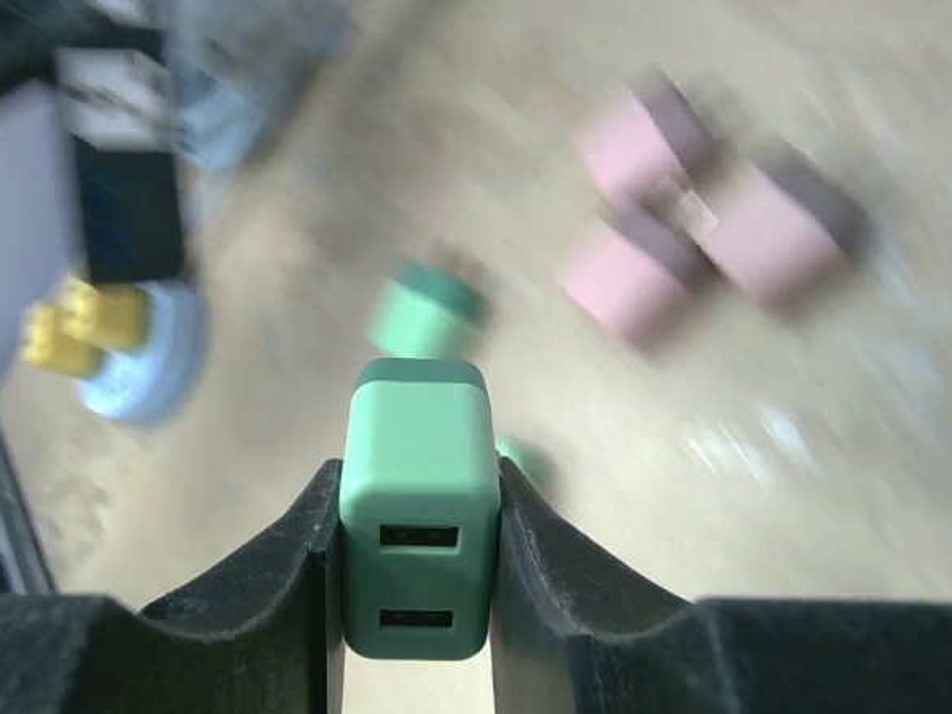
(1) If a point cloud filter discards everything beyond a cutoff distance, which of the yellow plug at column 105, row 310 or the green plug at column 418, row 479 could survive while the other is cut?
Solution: the green plug
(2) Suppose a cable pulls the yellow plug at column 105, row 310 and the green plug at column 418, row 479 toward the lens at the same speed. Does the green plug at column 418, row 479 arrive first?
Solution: yes
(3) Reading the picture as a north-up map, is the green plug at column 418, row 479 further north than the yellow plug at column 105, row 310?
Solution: no
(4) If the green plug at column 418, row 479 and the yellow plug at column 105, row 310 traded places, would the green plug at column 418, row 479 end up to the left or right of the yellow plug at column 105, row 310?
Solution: left
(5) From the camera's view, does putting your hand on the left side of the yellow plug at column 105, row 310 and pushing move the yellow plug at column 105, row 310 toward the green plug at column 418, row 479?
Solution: yes
